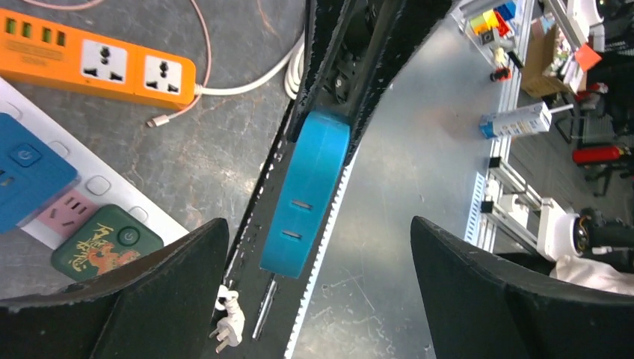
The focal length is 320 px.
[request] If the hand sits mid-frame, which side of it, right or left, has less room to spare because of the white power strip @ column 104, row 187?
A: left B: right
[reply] A
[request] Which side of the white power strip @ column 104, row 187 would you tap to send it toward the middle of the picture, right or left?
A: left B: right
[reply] A
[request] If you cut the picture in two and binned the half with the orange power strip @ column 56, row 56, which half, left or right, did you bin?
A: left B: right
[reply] A
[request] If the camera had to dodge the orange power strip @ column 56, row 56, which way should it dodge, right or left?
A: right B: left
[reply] A
